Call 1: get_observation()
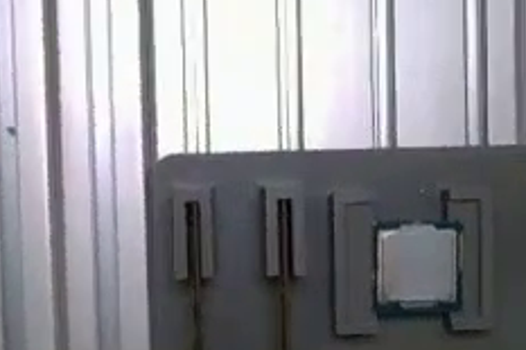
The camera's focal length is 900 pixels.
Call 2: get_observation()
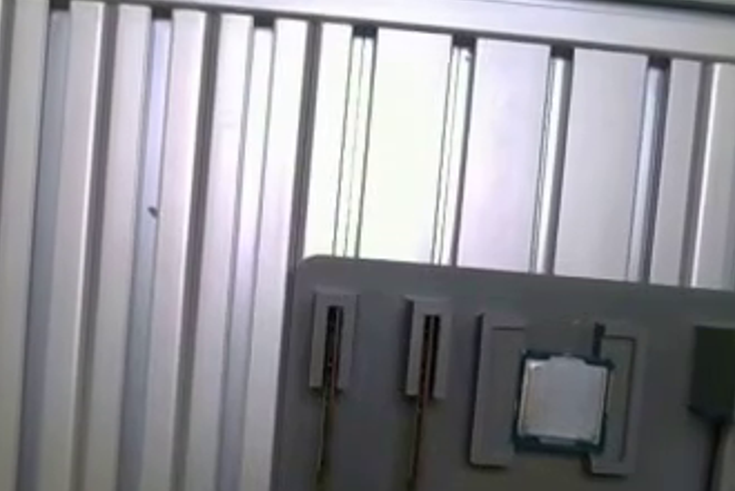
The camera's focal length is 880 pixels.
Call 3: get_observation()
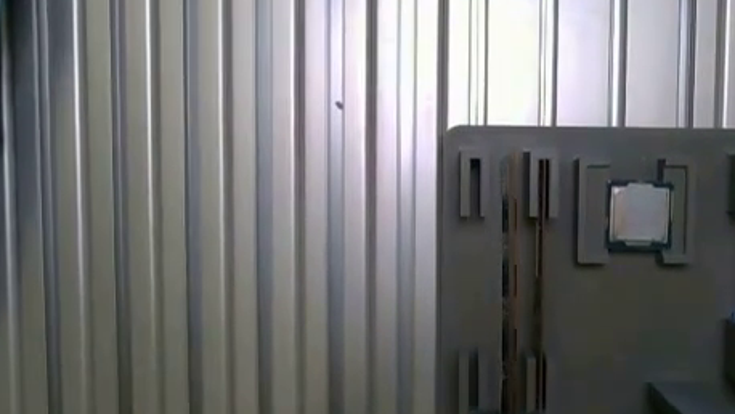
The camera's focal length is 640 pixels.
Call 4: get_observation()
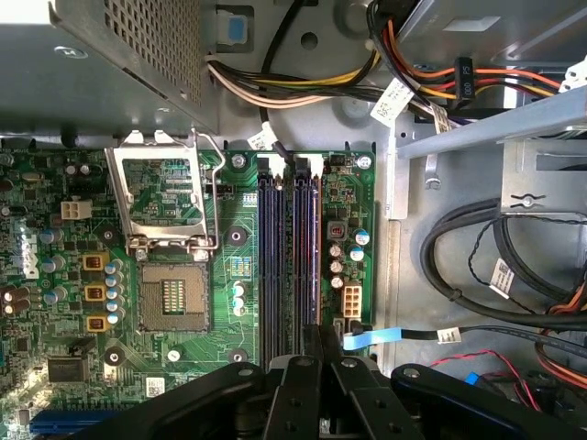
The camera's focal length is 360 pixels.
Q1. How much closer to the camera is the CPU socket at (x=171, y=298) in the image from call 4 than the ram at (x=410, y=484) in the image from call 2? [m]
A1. 0.130

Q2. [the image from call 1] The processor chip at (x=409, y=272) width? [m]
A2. 0.034

